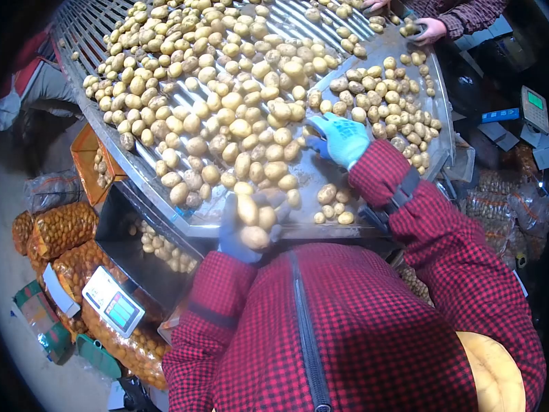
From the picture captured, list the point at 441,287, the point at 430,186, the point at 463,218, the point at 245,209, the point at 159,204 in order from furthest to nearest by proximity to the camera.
1. the point at 159,204
2. the point at 245,209
3. the point at 430,186
4. the point at 463,218
5. the point at 441,287

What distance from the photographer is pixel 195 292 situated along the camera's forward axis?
0.34m

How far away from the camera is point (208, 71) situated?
39.9 centimetres

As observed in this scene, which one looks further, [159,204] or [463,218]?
[159,204]

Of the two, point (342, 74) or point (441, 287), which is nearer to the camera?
point (441, 287)

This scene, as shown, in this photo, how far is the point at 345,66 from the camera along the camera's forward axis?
0.44 meters

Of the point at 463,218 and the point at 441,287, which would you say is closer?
the point at 441,287

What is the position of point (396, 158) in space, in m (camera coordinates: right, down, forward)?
(0.184, -0.075, 0.277)

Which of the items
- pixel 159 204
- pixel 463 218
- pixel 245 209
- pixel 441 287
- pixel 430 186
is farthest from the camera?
pixel 159 204

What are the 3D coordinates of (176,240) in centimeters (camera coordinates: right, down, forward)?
(-28.1, 9.6, 54.6)

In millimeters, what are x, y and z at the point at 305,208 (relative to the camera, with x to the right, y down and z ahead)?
(72, 5, 490)

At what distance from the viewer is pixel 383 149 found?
288 mm

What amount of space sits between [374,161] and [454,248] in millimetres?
176

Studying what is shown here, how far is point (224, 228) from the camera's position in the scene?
0.35 m

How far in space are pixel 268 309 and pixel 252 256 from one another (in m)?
0.14

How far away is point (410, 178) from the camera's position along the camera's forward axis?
27.3 centimetres

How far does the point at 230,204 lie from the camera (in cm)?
35.1

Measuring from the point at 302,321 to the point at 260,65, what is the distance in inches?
19.36

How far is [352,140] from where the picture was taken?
1.067 feet

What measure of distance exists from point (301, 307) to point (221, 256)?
0.641 ft

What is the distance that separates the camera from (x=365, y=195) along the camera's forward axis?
12.24 inches

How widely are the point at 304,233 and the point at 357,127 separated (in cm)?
24.5

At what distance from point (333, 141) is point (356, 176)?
0.08 metres
